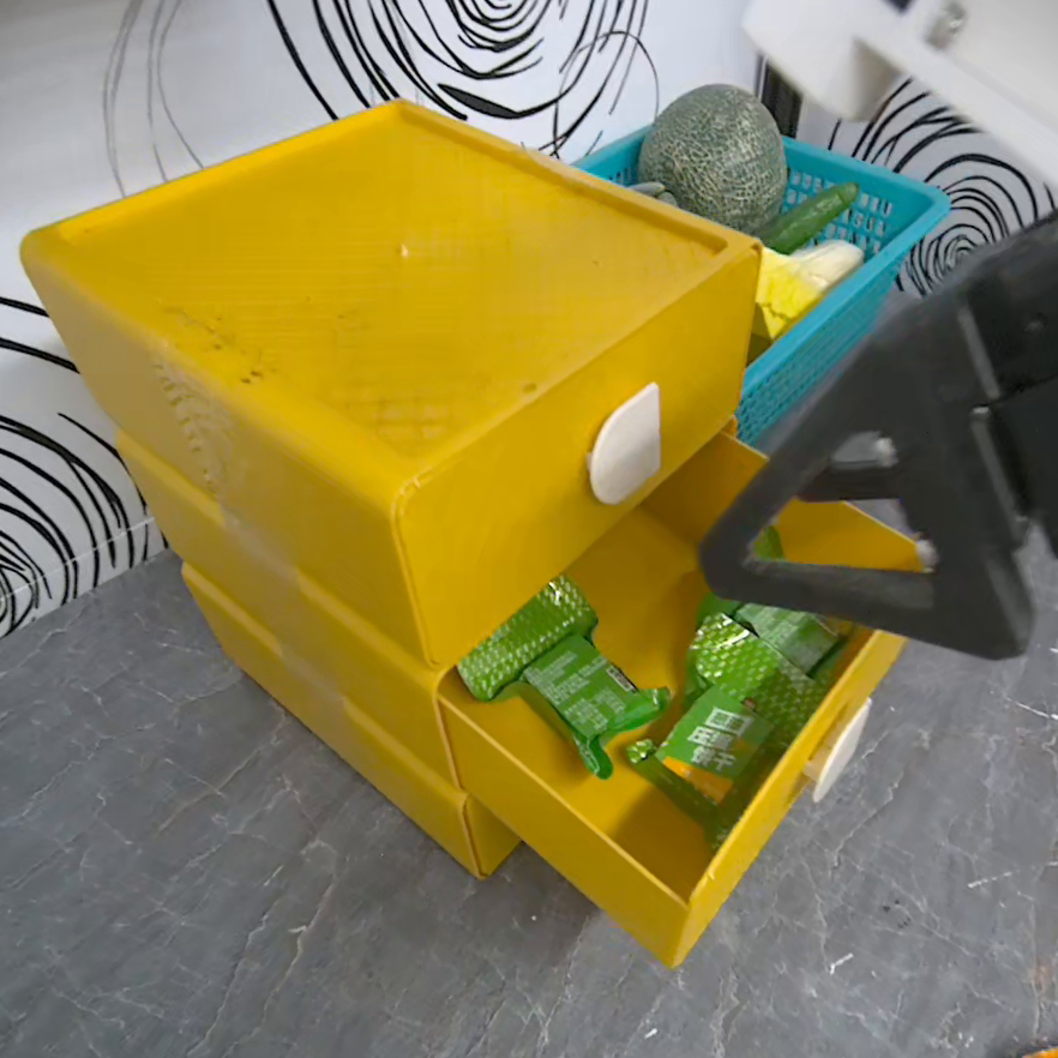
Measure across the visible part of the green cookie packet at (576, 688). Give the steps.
Physical size ≈ 4.8 cm
Edge pixels: (539, 658), (629, 731)
Size in the image = √((629 - 539)² + (731 - 658)²) = 116 px
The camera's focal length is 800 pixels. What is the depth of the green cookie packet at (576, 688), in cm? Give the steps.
Distance from the camera = focal length × physical size / size in the image = 800 × 4.8 / 116 = 33.1 cm
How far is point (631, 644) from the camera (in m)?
0.37
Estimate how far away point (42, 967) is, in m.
0.35
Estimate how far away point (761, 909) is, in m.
0.38
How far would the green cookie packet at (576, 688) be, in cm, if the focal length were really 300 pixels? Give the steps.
Distance from the camera = focal length × physical size / size in the image = 300 × 4.8 / 116 = 12.4 cm
